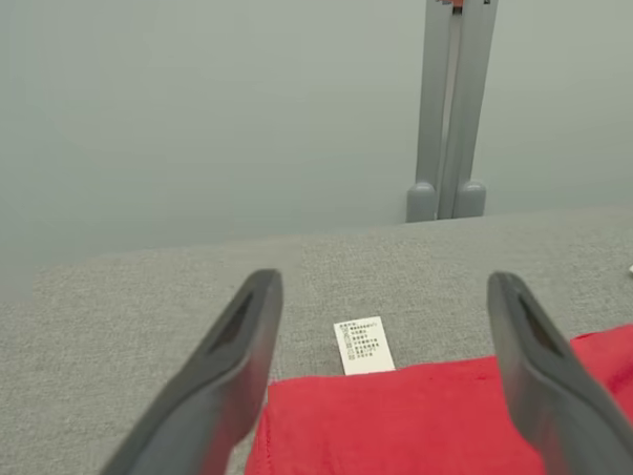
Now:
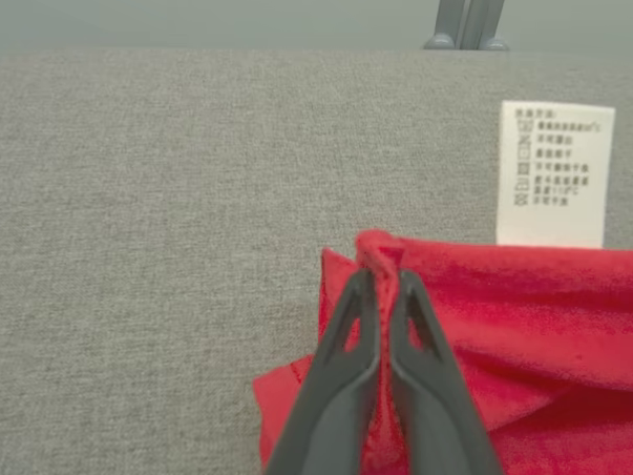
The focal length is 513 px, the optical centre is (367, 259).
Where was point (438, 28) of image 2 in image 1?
[418, 179]
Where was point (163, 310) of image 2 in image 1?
out of view
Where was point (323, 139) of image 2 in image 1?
[301, 346]
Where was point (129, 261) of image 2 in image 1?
out of view
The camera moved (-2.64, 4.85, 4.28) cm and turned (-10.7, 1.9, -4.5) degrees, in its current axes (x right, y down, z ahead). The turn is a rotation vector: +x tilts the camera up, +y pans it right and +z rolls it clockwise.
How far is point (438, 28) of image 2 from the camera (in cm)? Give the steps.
In image 1: (418, 179)
Lens distortion: small
With the camera's turn undone = (418, 179) rotated by (10.7, -1.9, 4.5) degrees = (413, 81)
Shift in y = 81 − 28 = 53 px
Pixels from centre = 81 − 259 = -178 px
Depth = (focal length × move down − pixels from centre × move ahead) / shift = (513 × 4.85 − (-178) × 4.28) / 53 = (2488.05 − (-761.84)) / 53 = 3249.89 / 53 = 61.3 cm
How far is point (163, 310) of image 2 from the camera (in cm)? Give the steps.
In image 1: out of view, so can't triangulate
Estimated depth ≈ 17.2 cm
